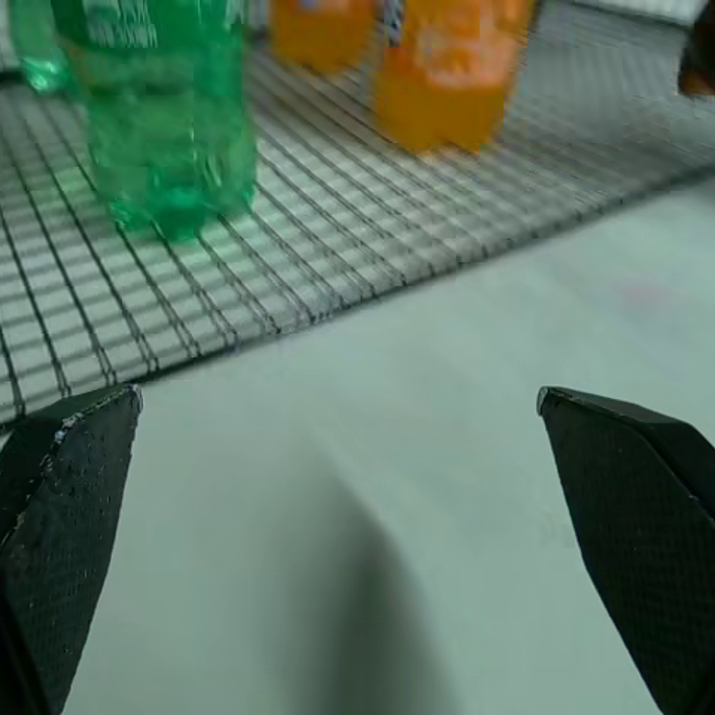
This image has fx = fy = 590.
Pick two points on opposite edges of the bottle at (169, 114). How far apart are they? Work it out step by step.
Actual size ≈ 5.2 cm
Edge pixels: (89, 121), (244, 108)
Size in the image = √((244 - 89)² + (121 - 108)²) = 156 px
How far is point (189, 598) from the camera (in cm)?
12.2
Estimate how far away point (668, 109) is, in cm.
31.0
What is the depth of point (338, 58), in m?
0.329
